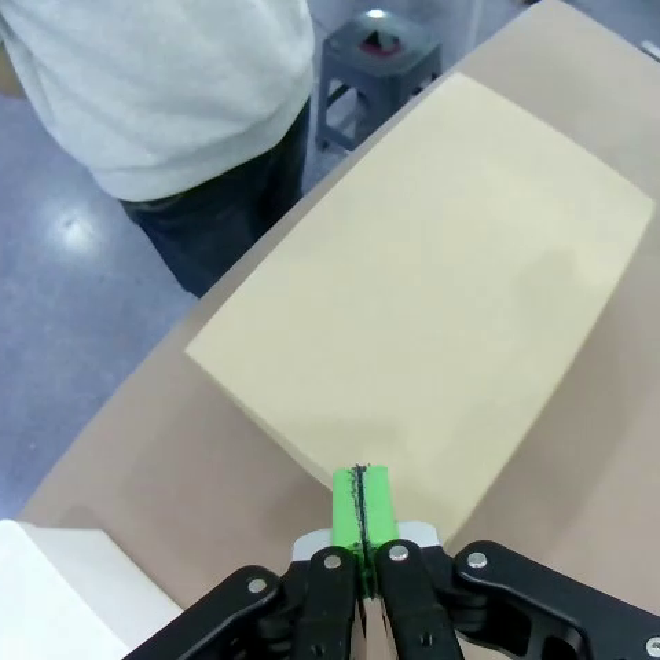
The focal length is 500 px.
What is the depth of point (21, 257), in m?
1.41
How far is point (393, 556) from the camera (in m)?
0.11
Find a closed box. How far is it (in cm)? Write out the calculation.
Pixel: (437, 303)
Opposite edges: (308, 212), (555, 388)
Apparent size = √((555 − 308)² + (388 − 212)²) = 303 px
True size ≈ 21.4 cm
Distance = focal length × true size / apparent size = 500 × 21.4 / 303 = 35.3 cm
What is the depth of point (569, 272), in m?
0.34
